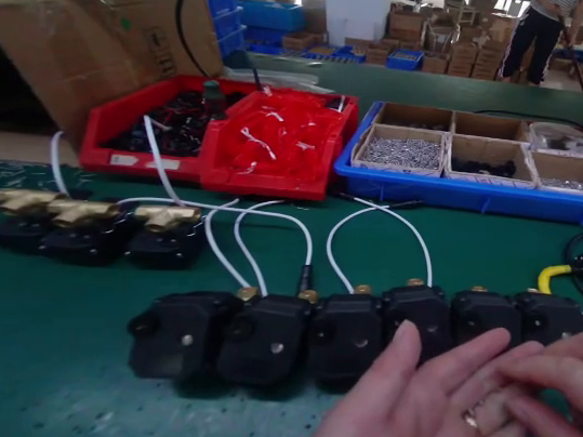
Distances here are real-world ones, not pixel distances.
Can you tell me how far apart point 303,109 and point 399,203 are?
234mm

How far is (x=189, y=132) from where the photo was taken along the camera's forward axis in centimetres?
55.4

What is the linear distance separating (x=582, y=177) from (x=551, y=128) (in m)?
0.133

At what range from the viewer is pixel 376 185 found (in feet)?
1.511

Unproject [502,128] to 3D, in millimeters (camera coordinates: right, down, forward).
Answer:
(385, -217, 537)

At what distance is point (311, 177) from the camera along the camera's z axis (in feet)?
1.482

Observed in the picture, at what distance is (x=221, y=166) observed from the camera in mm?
485

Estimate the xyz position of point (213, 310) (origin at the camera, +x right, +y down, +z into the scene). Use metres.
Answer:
(-0.049, 0.086, 0.315)

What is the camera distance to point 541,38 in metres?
1.776

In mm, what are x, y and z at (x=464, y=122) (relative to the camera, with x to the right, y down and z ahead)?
(307, -230, 552)

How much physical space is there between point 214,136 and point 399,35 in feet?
11.319

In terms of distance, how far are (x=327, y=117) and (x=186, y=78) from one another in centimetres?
28.1

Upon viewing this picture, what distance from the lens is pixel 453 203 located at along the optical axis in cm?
43.8

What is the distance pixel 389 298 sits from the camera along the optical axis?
298mm

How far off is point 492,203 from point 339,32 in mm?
3450

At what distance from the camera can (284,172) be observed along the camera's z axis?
1.551ft

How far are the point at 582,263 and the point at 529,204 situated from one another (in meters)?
0.115

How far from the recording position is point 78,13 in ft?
1.525
